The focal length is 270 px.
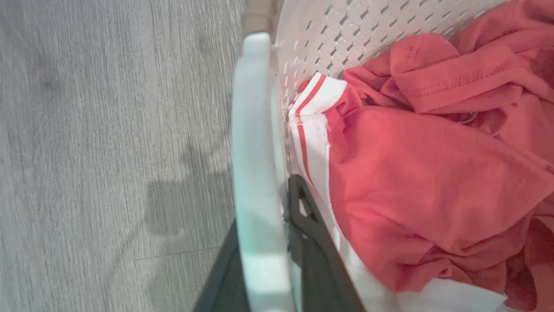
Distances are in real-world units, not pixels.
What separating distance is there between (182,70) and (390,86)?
170mm

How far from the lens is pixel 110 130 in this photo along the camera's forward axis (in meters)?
0.233

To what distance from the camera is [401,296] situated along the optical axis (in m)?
0.164

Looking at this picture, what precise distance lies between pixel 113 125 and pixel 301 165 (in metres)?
0.175

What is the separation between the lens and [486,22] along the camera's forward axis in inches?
6.35

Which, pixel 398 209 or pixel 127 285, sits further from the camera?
pixel 127 285

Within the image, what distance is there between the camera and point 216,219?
9.23 inches

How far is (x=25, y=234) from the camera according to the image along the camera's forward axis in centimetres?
23.3

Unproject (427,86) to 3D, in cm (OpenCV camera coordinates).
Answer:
(8.9, -4.1, 15.5)

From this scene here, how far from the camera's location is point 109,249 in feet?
0.764

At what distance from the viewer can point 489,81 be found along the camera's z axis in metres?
0.148

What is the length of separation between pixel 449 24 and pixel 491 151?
87 millimetres

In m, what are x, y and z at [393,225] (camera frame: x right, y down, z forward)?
(0.070, 0.042, 0.161)

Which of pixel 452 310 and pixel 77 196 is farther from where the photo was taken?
pixel 77 196

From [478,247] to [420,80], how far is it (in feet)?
0.358

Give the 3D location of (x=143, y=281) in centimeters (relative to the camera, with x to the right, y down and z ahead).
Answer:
(-11.4, 10.7, 23.3)

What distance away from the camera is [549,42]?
150 mm

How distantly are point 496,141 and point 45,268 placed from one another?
35.4 cm

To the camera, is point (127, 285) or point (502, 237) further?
point (127, 285)

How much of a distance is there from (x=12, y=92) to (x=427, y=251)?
0.352 m

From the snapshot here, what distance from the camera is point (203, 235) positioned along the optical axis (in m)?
0.234
